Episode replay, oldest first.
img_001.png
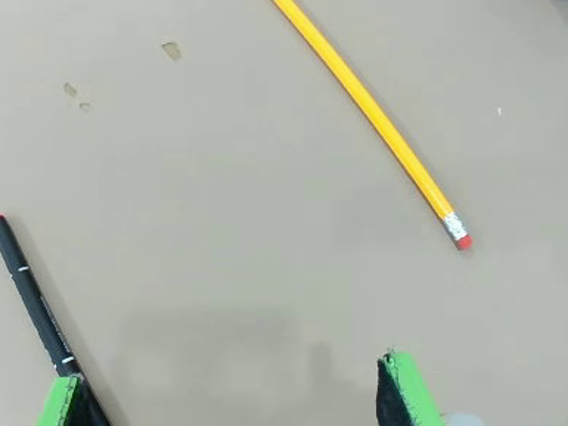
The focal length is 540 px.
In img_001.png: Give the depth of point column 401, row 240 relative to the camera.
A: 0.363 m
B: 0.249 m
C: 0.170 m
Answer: B
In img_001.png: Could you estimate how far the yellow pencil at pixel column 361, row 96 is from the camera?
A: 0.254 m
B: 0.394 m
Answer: A
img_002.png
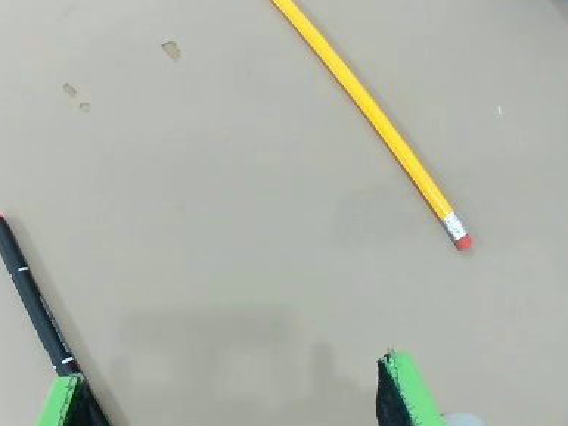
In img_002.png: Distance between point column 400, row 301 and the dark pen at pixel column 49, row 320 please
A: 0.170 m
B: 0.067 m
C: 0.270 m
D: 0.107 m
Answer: A
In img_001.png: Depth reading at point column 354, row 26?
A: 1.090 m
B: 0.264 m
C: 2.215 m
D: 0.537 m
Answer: B
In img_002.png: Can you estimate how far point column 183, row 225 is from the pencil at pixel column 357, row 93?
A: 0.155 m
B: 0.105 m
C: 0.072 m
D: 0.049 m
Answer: B
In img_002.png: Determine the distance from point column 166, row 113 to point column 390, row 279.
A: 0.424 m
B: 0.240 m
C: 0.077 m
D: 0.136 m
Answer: D
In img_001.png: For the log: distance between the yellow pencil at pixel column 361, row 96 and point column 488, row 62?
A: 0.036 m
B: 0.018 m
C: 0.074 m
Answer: C
